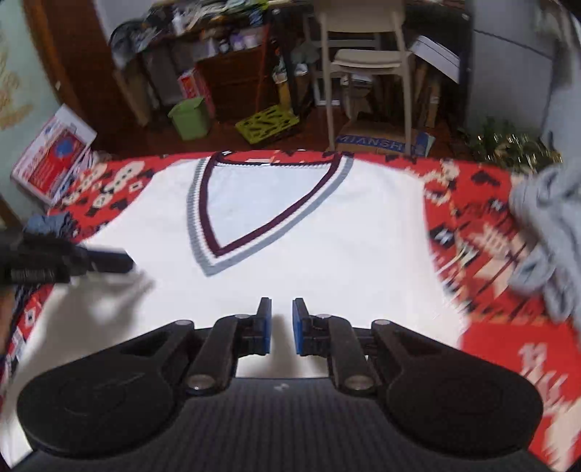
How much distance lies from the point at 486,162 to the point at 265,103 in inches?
50.58

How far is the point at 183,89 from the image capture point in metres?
1.750

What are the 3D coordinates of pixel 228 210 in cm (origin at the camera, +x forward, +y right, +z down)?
(28.4, -5.5, -3.0)

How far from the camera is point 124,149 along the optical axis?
6.256ft

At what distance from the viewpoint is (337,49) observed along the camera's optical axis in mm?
1324

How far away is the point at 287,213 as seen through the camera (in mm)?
263

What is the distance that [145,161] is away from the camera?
1.438ft

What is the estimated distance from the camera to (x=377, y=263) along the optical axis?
0.673 ft

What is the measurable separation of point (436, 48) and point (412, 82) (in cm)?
24.6

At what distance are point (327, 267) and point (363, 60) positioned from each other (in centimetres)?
105.5

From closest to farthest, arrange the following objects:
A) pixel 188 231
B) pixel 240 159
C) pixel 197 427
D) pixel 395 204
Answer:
pixel 197 427, pixel 395 204, pixel 188 231, pixel 240 159

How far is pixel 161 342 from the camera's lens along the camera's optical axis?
0.240ft

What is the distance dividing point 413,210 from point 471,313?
11.4 centimetres

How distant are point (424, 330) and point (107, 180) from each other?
1.749ft

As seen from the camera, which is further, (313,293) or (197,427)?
(313,293)

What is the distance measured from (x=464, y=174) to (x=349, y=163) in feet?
0.482

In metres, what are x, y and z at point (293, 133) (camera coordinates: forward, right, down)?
(1.400, 0.074, -0.574)

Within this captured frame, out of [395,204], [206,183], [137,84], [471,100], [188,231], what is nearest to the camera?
[395,204]

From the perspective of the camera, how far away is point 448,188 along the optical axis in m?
0.256

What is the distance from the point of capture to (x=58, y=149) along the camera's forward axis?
3.566 ft

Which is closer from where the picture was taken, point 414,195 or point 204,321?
point 204,321

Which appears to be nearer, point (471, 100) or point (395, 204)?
point (395, 204)

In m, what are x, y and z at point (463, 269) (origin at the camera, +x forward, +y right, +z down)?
(0.189, 0.156, 0.027)
